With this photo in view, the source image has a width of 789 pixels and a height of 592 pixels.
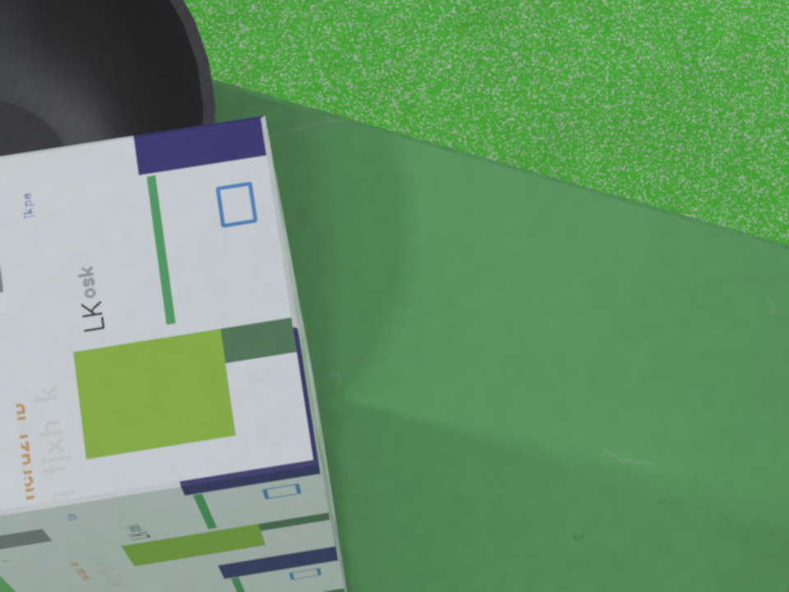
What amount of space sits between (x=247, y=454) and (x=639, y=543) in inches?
8.14

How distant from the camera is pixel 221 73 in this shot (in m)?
1.484

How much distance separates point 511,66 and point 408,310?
913 mm

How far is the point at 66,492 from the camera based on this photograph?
38.1 cm

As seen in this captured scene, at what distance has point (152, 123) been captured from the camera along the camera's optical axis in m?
0.584

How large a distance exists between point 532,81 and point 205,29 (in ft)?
0.737

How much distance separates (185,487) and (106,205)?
2.12 inches

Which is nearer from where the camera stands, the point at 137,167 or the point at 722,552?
the point at 137,167

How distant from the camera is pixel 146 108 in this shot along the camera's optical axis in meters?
0.586

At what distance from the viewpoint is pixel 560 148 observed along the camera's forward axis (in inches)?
57.62

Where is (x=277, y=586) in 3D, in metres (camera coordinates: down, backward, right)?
(0.063, -0.478, -0.025)

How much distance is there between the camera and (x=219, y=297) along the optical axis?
15.42 inches

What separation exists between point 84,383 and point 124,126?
0.215 meters

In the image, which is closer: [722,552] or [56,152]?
[56,152]

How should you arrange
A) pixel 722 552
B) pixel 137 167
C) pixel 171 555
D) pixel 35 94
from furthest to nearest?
pixel 35 94 > pixel 722 552 > pixel 171 555 > pixel 137 167

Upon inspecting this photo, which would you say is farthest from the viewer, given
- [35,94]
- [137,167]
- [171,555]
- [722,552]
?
[35,94]

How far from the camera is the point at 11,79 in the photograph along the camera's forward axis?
60.4 cm

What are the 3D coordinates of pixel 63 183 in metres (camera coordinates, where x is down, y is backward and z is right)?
(-0.020, -0.399, -0.060)

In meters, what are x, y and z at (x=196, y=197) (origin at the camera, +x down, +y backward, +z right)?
(-0.018, -0.398, -0.036)

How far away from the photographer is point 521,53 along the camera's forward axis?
148.5 centimetres

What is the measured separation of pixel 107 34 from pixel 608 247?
0.146 m

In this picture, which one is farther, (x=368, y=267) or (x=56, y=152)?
(x=368, y=267)

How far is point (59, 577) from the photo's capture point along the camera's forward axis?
0.435 meters
